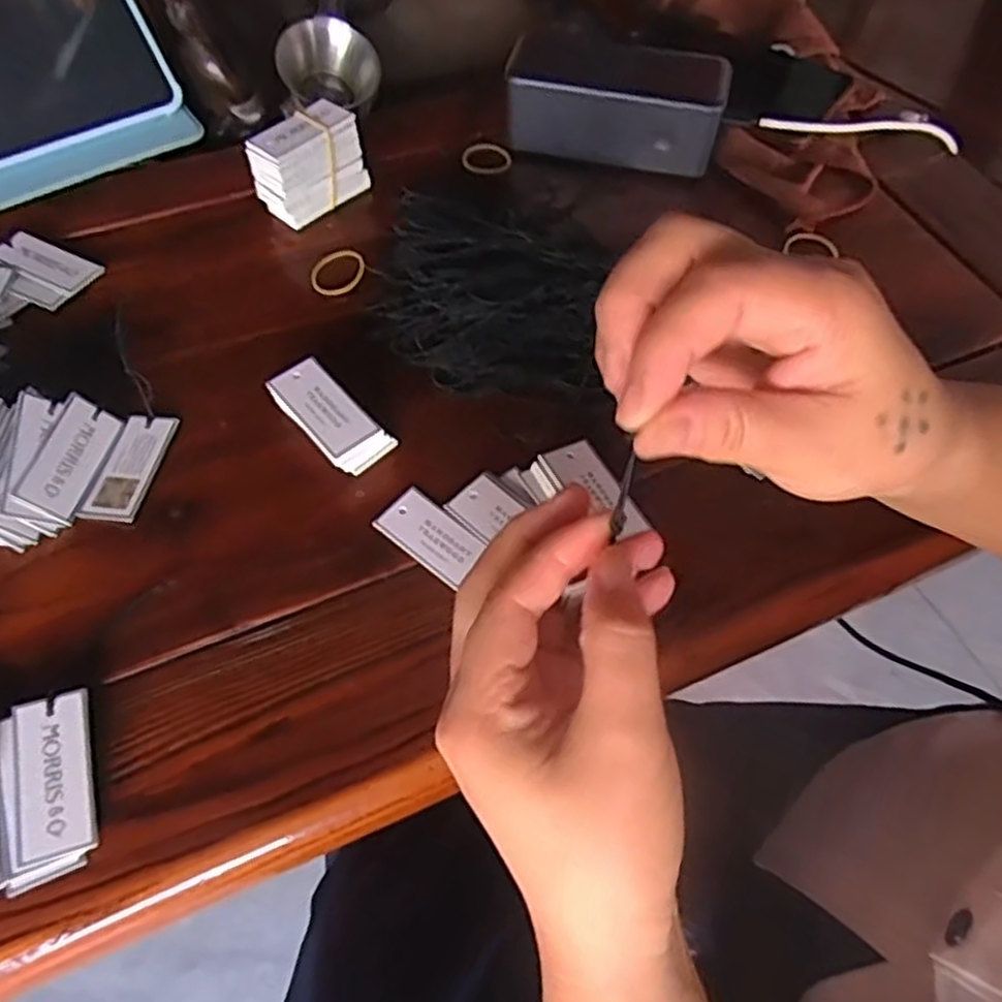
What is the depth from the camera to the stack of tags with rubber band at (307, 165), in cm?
43.8
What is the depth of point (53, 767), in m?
0.279
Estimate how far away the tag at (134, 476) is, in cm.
35.8
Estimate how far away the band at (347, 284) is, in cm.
42.4
